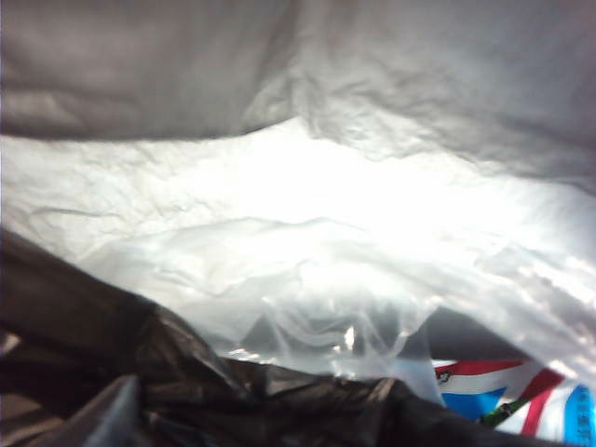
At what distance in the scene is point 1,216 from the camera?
1.010 feet

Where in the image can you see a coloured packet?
(503, 395)

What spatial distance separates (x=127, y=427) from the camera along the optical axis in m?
0.092

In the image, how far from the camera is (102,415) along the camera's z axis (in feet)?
0.262
